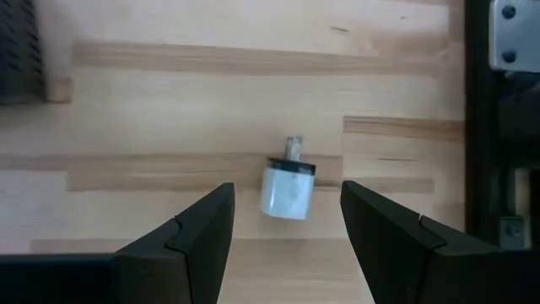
- Quick sanity check: is the black basket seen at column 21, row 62 closer than 4.1 inches to the end effector tips?
- no
- Given the gripper's current pointing direction, how far ahead of the fingertips is the white charger block?
- ~1.9 inches
